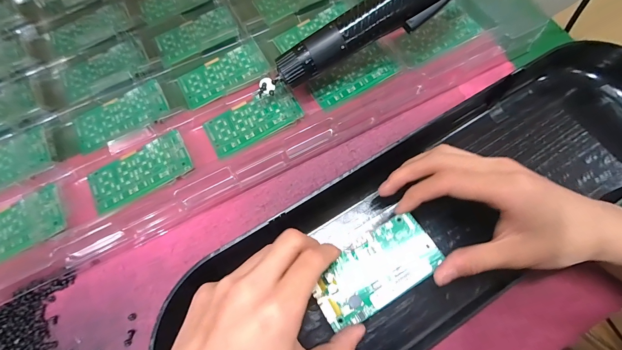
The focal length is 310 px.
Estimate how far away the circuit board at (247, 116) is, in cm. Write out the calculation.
Opposite edges: (210, 142), (295, 98)
Physical span ≈ 9.5 cm
Span in the image = sqrt((295 - 210)^2 + (142 - 98)^2) = 96 px
Distance from the camera = focal length * physical span / span in the image = 310 * 9.5 / 96 = 30.7 cm
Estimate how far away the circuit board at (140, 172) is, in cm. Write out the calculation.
Opposite edges: (93, 197), (186, 148)
Physical span ≈ 9.9 cm
Span in the image = sqrt((186 - 93)^2 + (197 - 148)^2) = 105 px
Distance from the camera = focal length * physical span / span in the image = 310 * 9.9 / 105 = 29.2 cm
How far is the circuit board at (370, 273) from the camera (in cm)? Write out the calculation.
Opposite edges: (319, 307), (426, 232)
Physical span ≈ 9.7 cm
Span in the image = sqrt((426 - 319)^2 + (307 - 232)^2) = 131 px
Distance from the camera = focal length * physical span / span in the image = 310 * 9.7 / 131 = 23.0 cm
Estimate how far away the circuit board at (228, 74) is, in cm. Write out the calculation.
Opposite edges: (184, 97), (264, 55)
Physical span ≈ 9.7 cm
Span in the image = sqrt((264 - 184)^2 + (97 - 55)^2) = 90 px
Distance from the camera = focal length * physical span / span in the image = 310 * 9.7 / 90 = 33.4 cm
